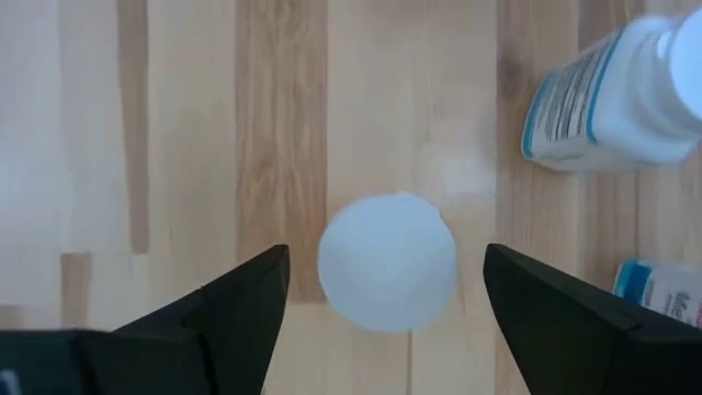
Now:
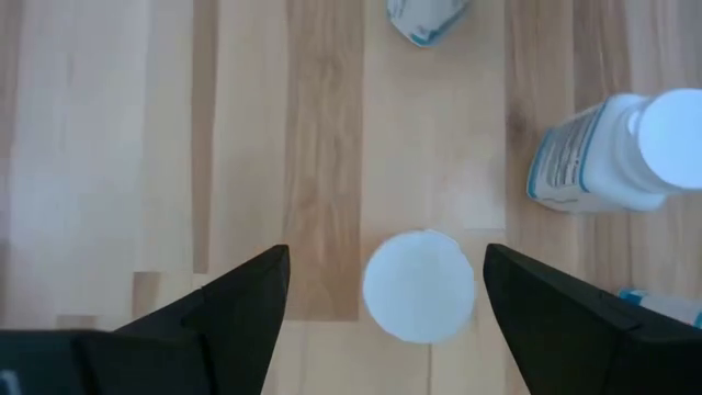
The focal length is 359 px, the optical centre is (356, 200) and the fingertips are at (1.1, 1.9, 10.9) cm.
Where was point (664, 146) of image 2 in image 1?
out of view
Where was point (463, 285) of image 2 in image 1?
[445, 261]
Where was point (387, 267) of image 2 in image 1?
[354, 237]
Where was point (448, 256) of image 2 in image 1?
[427, 226]
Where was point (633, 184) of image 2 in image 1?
[656, 130]
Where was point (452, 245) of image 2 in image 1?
[432, 212]
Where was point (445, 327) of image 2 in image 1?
[425, 313]
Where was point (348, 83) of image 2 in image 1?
[310, 20]
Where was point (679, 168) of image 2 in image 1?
out of view
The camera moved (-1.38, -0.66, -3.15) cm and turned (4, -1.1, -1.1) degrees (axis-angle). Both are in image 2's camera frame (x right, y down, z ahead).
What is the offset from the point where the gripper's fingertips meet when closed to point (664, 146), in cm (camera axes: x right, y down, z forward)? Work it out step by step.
Same point in image 1: out of view, so can't triangulate
Depth by eye: about 13.2 cm
Right of the camera: about 11.5 cm
Down from the camera: about -2.0 cm
From the fingertips = (right, down, depth) - fingertips = (11.5, -2.0, 13.2) - (1.1, 1.9, 10.9) = (10.4, -3.9, 2.3) cm
Is that point where the fingertips would close? no
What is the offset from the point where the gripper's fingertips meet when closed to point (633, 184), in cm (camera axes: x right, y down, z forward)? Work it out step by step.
Same point in image 1: (656, 130)
Lens distortion: small
With the camera's turn undone = (656, 130) rotated by (-4, 1.1, 1.1) degrees = (666, 161)
Shift in x = 666 - 633 = 33 px
Pixels from centre = 666 - 356 = 310 px
Depth = (focal length * move right - pixels from centre * move ahead) / shift = (359 * (-1.38) - 310 * (-3.15)) / 33 = (-495.42 - (-976.5)) / 33 = 481.08 / 33 = 14.6 cm
Right of the camera = (x - centre x) * depth / focal length = (633 - 356) * 14.6 / 359 = 11.3 cm
Down from the camera = (y - centre y) * depth / focal length = (184 - 200) * 14.6 / 359 = -0.7 cm
From the fingertips = (right, down, depth) - fingertips = (11.3, -0.7, 14.6) - (1.1, 1.9, 10.9) = (10.2, -2.6, 3.7) cm
Is that point where the fingertips would close? no
